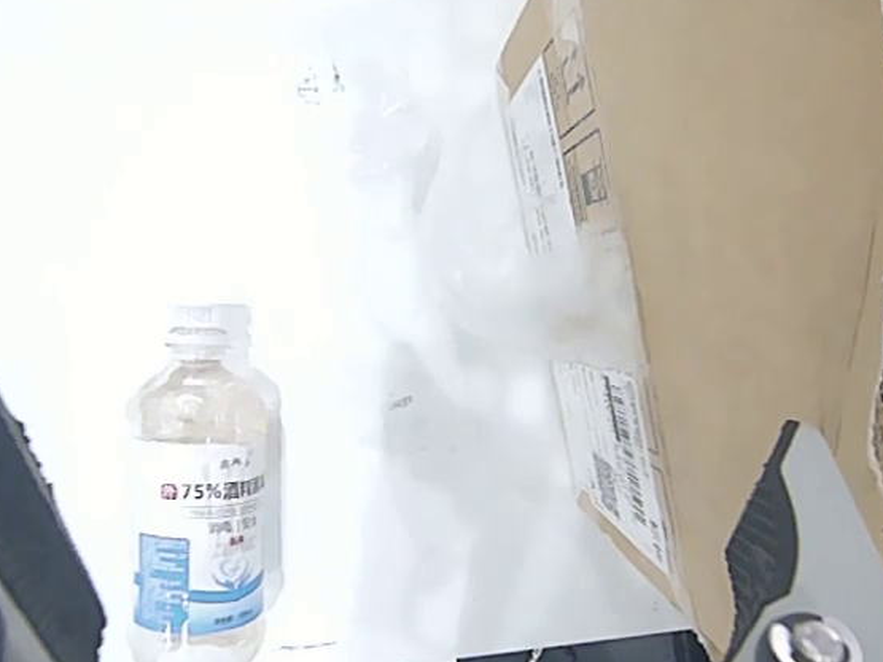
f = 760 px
Prompt: Suppose a sheet of paper hides the photo's right half. Would most of the printed label located at (199, 505) be hidden?
A: no
B: yes
Response: A

Prompt: If the robot shifts sideways to the camera's left, does it go away from or toward the bottle located at (199, 417)?
A: away from
B: toward
Response: B

Prompt: If you cut the photo in half but wanted to keep the printed label located at (199, 505), which half would you keep, right or left?
A: right
B: left
Response: B

